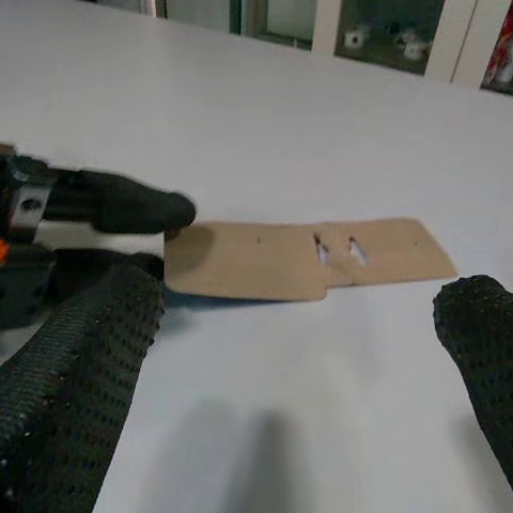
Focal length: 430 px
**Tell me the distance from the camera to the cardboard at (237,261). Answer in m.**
Around 0.223 m.

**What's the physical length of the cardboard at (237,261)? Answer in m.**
Around 0.154 m.

